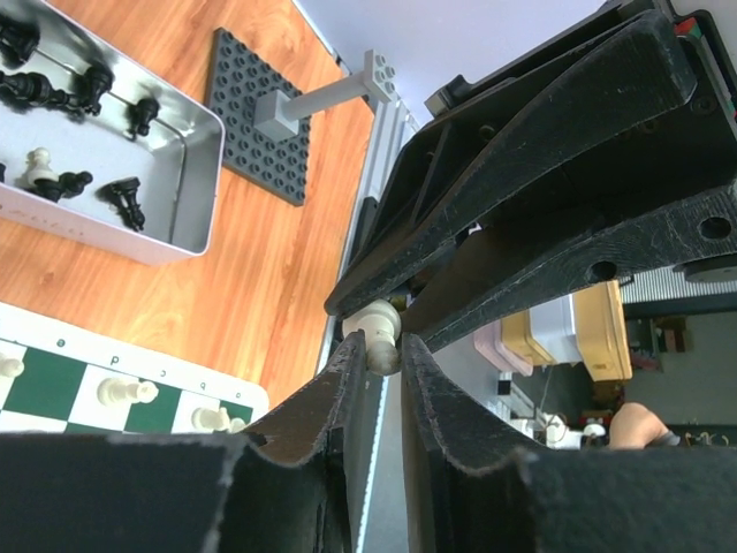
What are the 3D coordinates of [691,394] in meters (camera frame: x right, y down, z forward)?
(2.504, 0.915, 3.722)

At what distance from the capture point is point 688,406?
12.106 ft

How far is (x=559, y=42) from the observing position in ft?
0.495

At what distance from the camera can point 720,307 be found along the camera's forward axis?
12.567 feet

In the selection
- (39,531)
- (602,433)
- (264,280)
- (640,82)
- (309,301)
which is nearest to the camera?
(39,531)

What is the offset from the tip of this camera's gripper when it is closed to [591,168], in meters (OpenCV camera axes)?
(0.067, -0.054, 0.008)

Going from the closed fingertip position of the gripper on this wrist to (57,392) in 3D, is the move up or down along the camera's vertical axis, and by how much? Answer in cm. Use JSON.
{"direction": "down", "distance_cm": 5.2}

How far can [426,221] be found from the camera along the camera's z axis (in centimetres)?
15.2

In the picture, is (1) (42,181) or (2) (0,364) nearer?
(2) (0,364)

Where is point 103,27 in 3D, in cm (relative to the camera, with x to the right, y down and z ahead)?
(-19.4, -18.2, 37.1)

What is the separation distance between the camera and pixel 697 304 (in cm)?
391.2

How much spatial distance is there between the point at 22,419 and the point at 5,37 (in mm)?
227

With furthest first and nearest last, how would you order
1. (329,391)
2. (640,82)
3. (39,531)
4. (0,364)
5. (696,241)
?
(0,364) → (696,241) → (640,82) → (329,391) → (39,531)

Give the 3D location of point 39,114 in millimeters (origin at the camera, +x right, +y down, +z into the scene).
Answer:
(-210, -103, 324)

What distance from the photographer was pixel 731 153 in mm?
130

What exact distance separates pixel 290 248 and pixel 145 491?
485 millimetres

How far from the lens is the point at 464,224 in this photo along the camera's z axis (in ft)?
0.489

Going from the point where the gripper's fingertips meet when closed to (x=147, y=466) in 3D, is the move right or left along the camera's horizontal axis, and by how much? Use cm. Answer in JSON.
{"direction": "left", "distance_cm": 1.9}

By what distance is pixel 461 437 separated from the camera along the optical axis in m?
0.074

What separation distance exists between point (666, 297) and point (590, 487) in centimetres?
465.9

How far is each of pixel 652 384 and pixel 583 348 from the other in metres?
3.822

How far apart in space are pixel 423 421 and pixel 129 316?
32.7 centimetres

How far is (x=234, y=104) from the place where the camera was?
458 millimetres

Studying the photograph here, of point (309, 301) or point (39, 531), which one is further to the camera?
point (309, 301)

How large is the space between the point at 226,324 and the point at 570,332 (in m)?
0.556

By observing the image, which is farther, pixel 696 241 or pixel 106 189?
pixel 106 189

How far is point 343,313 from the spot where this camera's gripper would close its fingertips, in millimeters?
21
